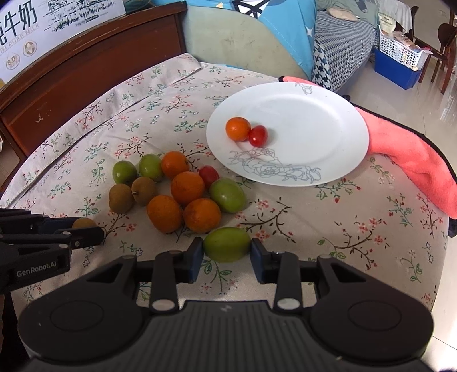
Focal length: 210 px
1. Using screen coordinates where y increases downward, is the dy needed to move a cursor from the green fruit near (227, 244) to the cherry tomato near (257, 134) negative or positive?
negative
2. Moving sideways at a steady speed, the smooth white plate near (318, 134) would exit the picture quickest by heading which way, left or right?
right
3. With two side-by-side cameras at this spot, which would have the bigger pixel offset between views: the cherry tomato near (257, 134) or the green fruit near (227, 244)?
the green fruit
